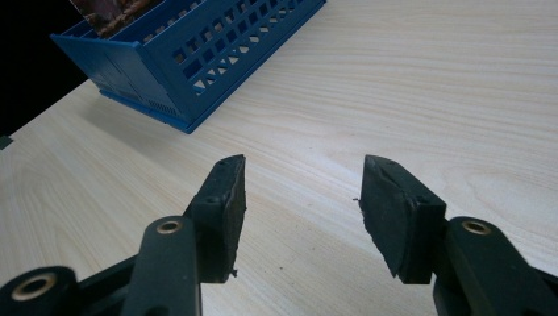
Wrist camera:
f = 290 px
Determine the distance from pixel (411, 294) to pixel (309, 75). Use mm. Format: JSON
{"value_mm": 208}
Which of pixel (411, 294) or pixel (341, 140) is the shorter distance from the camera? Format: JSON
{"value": "pixel (411, 294)"}
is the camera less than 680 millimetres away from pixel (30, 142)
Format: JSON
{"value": true}
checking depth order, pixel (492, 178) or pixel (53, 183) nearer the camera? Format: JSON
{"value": "pixel (492, 178)"}
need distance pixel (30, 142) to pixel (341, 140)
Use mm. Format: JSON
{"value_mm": 424}
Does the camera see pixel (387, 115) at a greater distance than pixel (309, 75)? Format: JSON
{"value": false}
